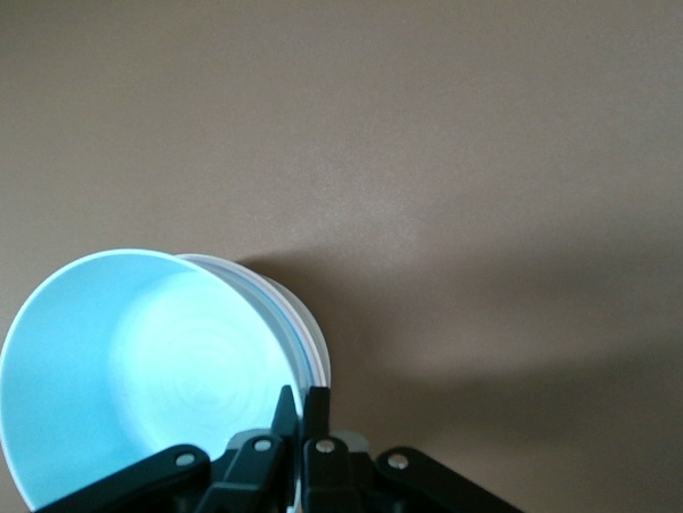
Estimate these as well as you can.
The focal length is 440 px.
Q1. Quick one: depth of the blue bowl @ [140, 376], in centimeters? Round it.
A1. 20 cm

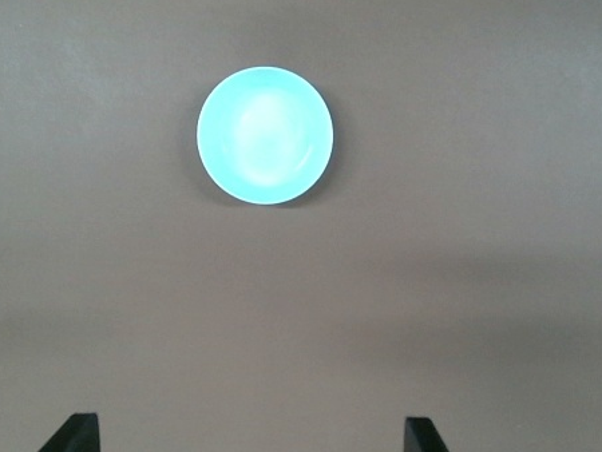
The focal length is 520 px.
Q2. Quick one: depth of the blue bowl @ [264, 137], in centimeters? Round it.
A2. 49 cm

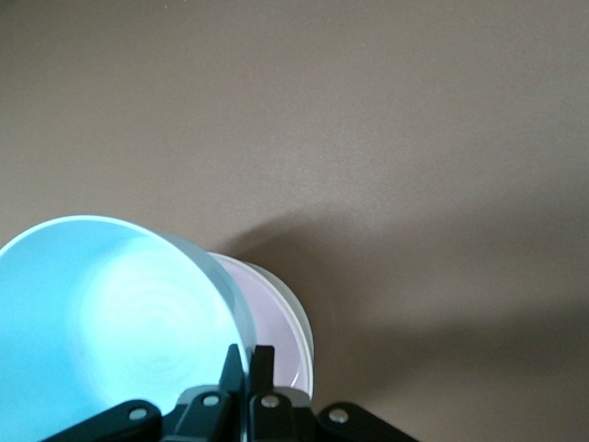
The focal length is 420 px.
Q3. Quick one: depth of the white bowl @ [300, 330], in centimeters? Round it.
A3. 22 cm

